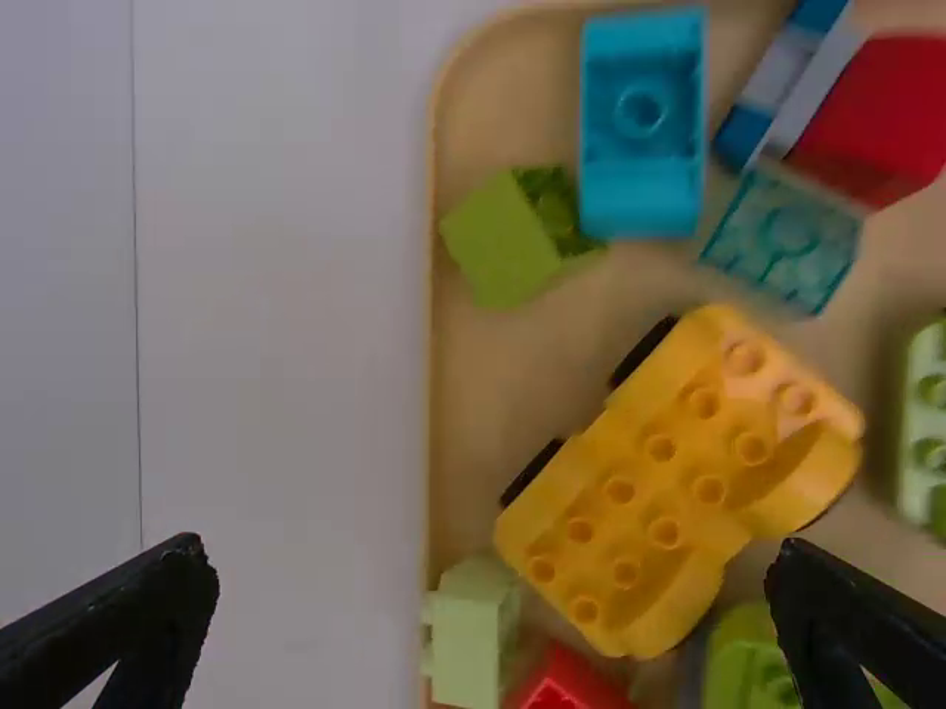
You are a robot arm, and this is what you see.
How wide does the hand have to open to take the yellow car at (x=665, y=473)? Reply in plain English. Answer: Looks like 5.3 centimetres.
Exceeds 1.8 centimetres in width: the teal block at (x=784, y=235)? Return a boolean. Answer: True
How long would a straight line from the teal block at (x=784, y=235) to the light blue block at (x=642, y=126) be? Reply in plain English. Answer: The distance is about 4.9 centimetres.
how long is the yellow car at (x=665, y=473) actually, not in the image
Reply in plain English. Answer: I make the yellow car at (x=665, y=473) about 9.8 centimetres.
